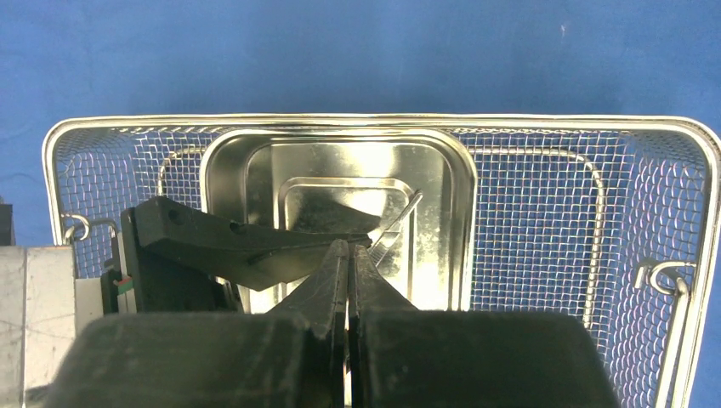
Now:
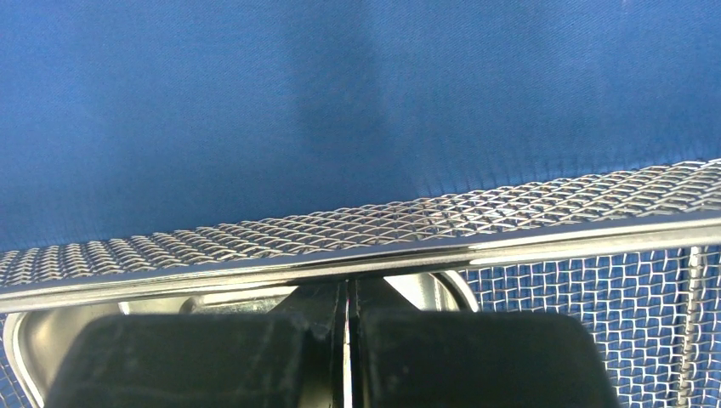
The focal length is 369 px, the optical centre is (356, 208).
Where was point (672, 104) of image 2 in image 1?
[589, 98]
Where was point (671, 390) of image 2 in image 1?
[581, 294]
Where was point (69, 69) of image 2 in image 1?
[244, 28]
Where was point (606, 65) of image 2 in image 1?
[553, 69]
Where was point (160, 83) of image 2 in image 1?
[294, 43]
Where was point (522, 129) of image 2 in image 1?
[501, 100]
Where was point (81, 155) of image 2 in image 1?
[234, 79]
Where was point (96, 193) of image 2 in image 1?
[235, 104]
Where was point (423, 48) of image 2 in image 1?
[450, 45]
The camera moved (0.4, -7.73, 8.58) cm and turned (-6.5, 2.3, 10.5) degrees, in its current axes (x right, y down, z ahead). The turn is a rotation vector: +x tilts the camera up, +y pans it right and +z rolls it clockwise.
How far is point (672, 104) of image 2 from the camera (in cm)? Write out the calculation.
Match in image 1: (589, 98)
Lens distortion: small
With the camera's turn undone = (589, 98) rotated by (6.5, -2.3, -10.5) degrees = (551, 13)
Disparity in x = 551 - 672 = -121 px
Pixels from centre = 551 - 356 = 195 px
Depth = (focal length * move right - pixels from centre * move ahead) / disparity = (369 * 0.4 - 195 * 8.58) / (-121) = (147.6 - 1673.1) / (-121) = -1525.5 / (-121) = 12.6 cm
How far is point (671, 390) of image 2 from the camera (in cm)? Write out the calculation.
Match in image 1: (581, 294)
Lens distortion: small
With the camera's turn undone = (581, 294) rotated by (6.5, -2.3, -10.5) degrees = (566, 210)
Disparity in y = 210 - 390 = -180 px
Pixels from centre = 210 - 208 = 2 px
Depth = (focal length * move down - pixels from centre * move ahead) / disparity = (369 * (-7.73) - 2 * 8.58) / (-180) = (-2852.37 - 17.16) / (-180) = -2869.53 / (-180) = 15.9 cm
